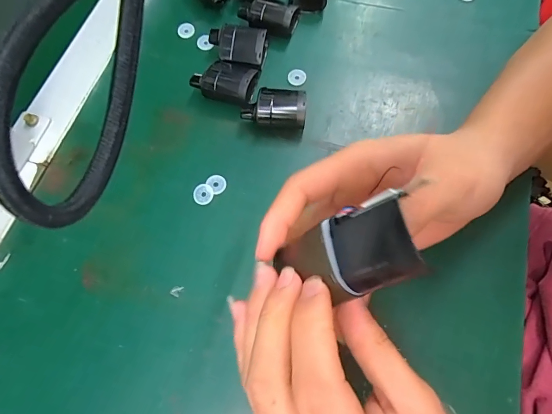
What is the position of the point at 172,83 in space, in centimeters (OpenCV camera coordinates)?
(-10.1, -12.0, 34.3)

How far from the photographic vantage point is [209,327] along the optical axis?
25.4cm

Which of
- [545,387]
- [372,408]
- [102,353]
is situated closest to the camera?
[372,408]

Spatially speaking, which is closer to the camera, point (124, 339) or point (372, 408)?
point (372, 408)

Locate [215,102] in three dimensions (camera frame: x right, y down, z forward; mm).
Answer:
(-55, -95, 321)

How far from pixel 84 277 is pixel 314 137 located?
217 mm

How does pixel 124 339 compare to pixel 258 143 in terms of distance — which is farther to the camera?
pixel 258 143

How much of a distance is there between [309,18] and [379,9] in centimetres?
7.2

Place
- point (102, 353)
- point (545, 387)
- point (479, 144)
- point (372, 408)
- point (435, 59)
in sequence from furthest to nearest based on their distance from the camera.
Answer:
point (435, 59) > point (545, 387) > point (102, 353) > point (479, 144) > point (372, 408)

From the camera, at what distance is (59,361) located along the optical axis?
0.25m

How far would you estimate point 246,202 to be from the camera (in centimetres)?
28.9

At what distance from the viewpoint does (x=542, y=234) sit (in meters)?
0.34

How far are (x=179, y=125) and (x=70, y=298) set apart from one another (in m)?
0.17

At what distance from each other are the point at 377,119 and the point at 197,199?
0.565ft

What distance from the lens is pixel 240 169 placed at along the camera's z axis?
0.30m

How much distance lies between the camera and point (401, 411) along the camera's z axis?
0.15 m

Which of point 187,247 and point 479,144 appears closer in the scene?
point 479,144

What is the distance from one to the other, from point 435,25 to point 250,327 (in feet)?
1.14

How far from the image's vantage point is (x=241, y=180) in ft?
0.96

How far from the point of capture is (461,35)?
0.34 metres

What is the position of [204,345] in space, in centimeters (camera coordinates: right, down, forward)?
(-5.0, 9.8, 25.0)

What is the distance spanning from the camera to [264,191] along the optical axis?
29.2 cm

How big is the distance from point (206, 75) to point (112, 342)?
22.9 centimetres
